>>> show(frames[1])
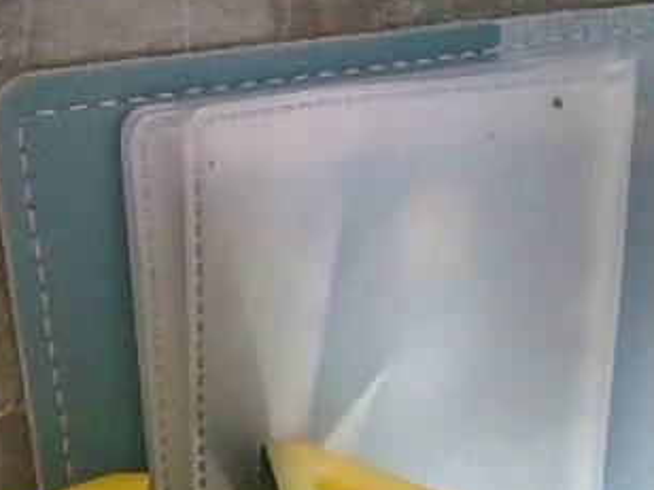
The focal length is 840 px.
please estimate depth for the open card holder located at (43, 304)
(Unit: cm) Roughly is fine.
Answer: 9 cm
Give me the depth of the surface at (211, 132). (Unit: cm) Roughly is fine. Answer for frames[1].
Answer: 9 cm
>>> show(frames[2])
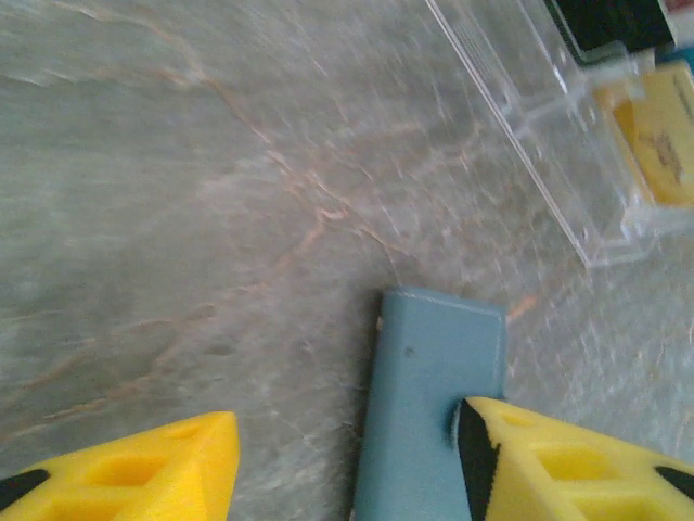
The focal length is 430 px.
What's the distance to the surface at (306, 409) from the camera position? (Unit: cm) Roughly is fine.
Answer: 16 cm
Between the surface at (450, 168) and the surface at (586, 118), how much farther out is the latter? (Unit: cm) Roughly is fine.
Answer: 6 cm
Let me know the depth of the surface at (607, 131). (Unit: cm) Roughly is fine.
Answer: 26 cm
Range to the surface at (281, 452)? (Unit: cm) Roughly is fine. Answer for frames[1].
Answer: 9 cm
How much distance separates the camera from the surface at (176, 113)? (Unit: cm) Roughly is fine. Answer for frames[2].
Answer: 14 cm
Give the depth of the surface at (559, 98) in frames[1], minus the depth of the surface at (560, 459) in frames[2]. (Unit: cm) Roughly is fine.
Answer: 4 cm
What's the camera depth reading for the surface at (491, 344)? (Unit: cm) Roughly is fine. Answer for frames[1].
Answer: 11 cm
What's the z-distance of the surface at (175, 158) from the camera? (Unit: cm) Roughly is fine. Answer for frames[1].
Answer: 8 cm
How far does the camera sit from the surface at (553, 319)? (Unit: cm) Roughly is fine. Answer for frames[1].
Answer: 12 cm
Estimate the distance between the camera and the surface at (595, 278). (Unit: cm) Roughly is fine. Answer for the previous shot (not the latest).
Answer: 12 cm
